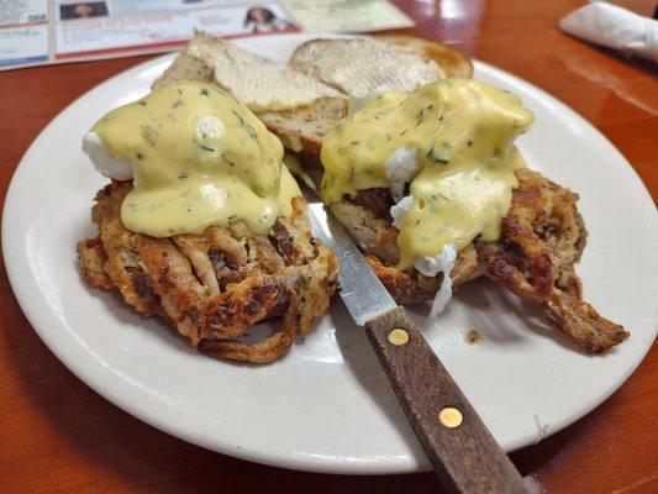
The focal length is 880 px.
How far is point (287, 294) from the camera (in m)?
0.294
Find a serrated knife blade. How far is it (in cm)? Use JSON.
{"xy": [352, 269], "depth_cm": 31.4}
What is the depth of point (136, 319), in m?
0.297
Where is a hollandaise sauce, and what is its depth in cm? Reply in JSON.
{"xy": [445, 161], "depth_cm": 31.3}
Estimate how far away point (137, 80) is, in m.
0.408
